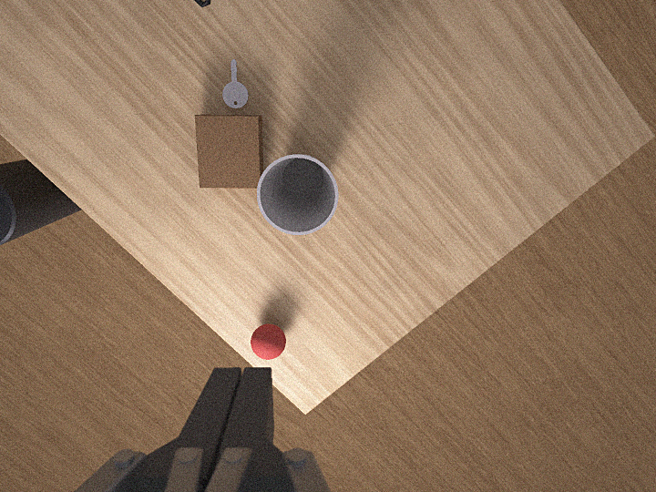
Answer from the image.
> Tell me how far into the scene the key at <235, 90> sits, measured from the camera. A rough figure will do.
20 in
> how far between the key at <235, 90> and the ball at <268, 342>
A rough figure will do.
11 in
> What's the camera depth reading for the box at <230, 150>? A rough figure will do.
20 in
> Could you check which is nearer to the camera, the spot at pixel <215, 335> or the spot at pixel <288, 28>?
the spot at pixel <288, 28>
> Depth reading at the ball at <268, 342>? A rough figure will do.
22 in
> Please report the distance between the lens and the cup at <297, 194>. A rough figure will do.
21 in
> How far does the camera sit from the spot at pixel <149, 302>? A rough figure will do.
63 in
